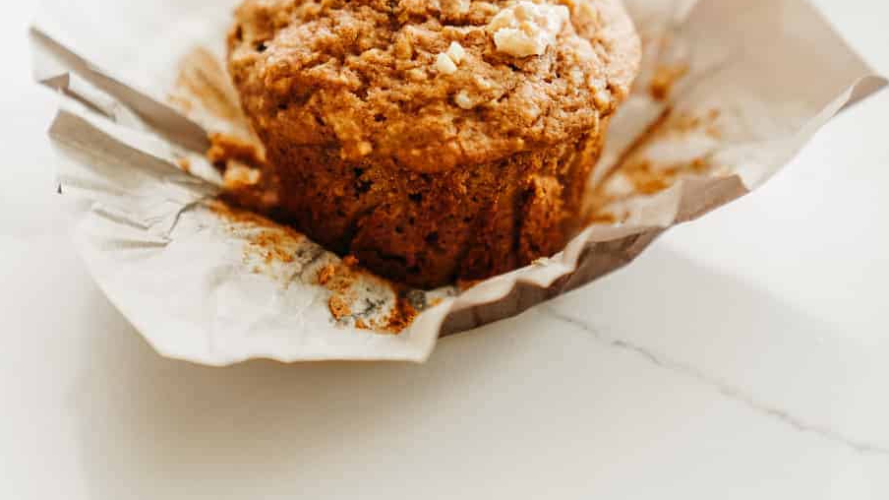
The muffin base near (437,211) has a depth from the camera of 0.337 m.
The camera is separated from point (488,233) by 0.342 m.
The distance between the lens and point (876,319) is 0.356 m.
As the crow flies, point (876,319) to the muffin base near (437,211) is 0.078 m.
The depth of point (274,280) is 0.339 m.
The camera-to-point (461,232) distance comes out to 0.340 m.
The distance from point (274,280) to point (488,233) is 0.035 m.
